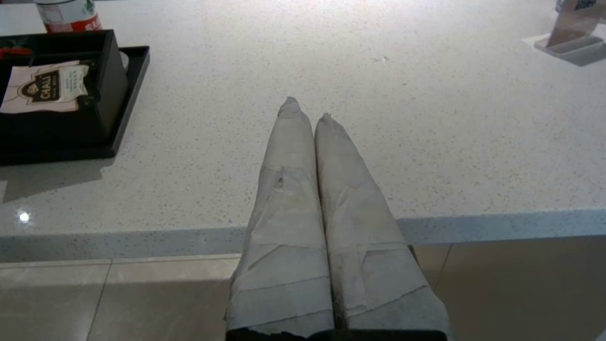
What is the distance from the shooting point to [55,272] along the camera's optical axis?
134.9 centimetres

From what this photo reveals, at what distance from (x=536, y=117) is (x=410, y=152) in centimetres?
17.2

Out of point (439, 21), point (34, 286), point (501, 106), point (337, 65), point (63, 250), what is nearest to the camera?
point (63, 250)

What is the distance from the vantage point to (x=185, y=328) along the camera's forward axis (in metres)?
1.242

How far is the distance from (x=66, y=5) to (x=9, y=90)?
125mm

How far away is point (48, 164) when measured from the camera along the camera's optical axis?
419mm

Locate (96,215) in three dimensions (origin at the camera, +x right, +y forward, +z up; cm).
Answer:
(-19.0, 36.7, -4.2)

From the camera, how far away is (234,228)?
363 mm

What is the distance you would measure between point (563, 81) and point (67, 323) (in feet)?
4.587

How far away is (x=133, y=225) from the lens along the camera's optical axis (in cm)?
35.9

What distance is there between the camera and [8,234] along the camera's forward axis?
34.8cm

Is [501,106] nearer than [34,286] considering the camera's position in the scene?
Yes

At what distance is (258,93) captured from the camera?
526mm

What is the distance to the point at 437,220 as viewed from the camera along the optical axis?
383 mm

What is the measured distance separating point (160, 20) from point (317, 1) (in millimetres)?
292

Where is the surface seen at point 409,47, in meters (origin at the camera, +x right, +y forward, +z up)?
(0.159, 0.630, 0.187)

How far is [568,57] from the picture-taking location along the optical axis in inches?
23.87

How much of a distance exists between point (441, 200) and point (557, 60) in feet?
1.182

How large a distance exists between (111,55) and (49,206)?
0.581ft

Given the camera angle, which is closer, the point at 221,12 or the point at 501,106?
the point at 501,106

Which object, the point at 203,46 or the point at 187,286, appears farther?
the point at 187,286

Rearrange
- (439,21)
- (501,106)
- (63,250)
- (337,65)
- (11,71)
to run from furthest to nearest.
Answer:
(439,21), (337,65), (501,106), (11,71), (63,250)

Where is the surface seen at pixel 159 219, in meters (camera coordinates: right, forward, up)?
(-0.130, 0.365, -0.044)
